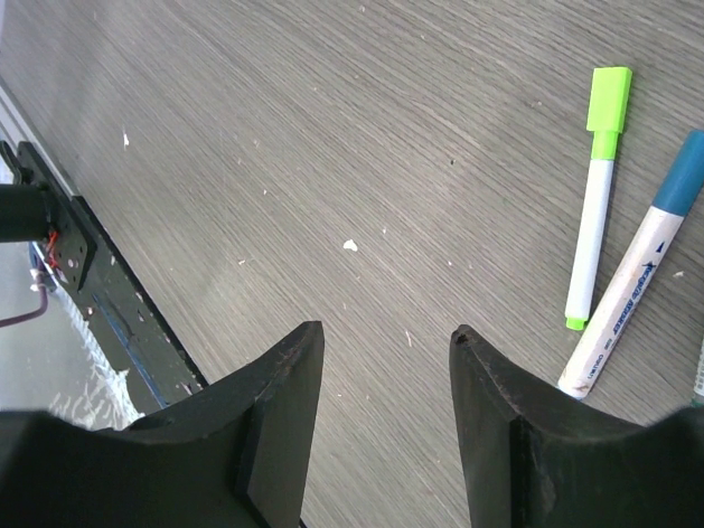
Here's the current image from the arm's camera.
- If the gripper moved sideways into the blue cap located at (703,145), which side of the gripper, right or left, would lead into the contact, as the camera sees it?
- Right
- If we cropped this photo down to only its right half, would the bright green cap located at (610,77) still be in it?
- Yes
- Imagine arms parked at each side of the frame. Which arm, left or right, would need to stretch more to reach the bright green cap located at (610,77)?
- Left
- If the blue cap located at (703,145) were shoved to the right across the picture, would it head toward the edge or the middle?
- The edge
